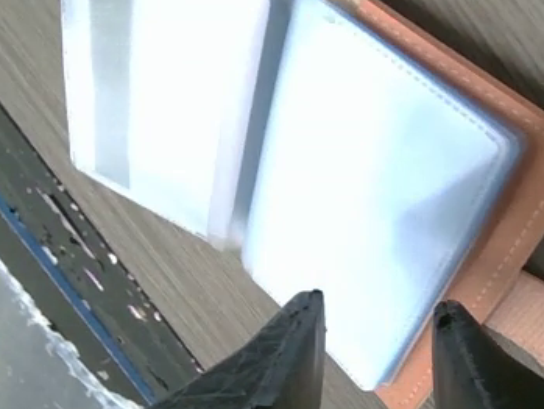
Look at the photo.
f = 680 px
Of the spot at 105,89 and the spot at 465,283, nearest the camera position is the spot at 465,283.
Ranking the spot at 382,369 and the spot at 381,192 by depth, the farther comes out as the spot at 382,369.
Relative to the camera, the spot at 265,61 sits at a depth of 6.5 inches.
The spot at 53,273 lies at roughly 13.7 inches from the camera.
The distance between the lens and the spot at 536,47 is 5.0 inches.
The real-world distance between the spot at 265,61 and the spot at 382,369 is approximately 3.5 inches.
